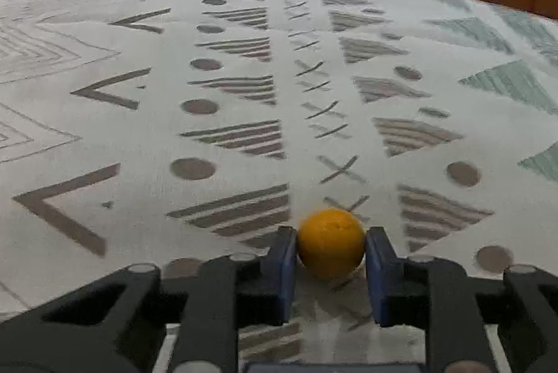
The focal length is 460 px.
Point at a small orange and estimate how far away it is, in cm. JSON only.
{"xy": [329, 236], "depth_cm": 14.4}
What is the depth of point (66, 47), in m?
0.25
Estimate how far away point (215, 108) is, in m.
0.22
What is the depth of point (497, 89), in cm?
29.5
